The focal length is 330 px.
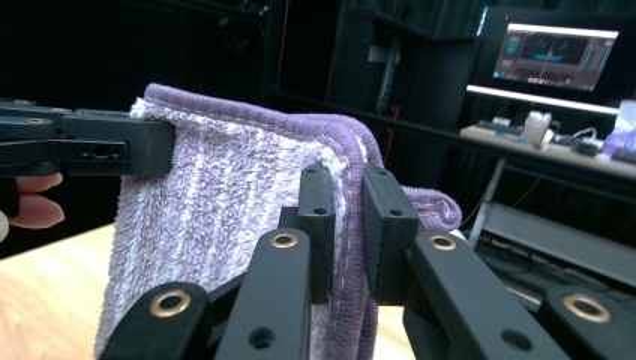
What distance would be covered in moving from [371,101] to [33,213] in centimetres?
205.0

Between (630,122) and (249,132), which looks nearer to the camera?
(249,132)

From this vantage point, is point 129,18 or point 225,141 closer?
point 225,141

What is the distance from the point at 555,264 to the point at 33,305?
2.222 metres

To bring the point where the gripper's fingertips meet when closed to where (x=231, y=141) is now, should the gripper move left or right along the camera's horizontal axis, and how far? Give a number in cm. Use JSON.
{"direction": "left", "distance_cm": 4.5}

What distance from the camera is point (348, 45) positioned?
1548mm

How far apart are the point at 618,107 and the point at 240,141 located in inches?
66.49

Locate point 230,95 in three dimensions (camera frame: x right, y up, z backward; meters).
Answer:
(-0.396, 0.384, -1.482)

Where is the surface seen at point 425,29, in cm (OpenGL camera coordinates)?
(63.8, 89.1, -192.2)

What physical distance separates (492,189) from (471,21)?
37.76 inches

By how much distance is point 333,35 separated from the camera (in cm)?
143.8

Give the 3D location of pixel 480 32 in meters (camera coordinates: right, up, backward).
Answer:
(0.729, 0.659, -1.447)

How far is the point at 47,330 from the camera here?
337 mm

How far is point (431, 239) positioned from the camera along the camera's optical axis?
7.2 centimetres

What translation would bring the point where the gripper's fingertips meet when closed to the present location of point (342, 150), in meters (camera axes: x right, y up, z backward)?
(0.000, 0.017, -0.001)

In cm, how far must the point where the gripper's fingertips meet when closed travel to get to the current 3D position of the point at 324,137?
2.4

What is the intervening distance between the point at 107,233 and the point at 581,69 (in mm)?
1694

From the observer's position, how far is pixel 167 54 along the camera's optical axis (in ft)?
3.958

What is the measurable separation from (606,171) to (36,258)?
127.2 centimetres

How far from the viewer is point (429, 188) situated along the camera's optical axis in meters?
1.644

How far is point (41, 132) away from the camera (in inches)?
4.58

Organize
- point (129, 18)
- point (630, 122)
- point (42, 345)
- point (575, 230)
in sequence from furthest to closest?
point (575, 230)
point (630, 122)
point (129, 18)
point (42, 345)

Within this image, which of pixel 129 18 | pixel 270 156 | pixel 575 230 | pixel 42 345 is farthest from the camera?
pixel 575 230

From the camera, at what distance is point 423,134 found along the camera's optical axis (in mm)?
1160

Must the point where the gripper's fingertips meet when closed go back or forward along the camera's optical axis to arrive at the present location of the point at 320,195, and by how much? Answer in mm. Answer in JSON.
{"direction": "back", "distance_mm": 25}

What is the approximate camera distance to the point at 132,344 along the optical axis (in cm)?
4.6
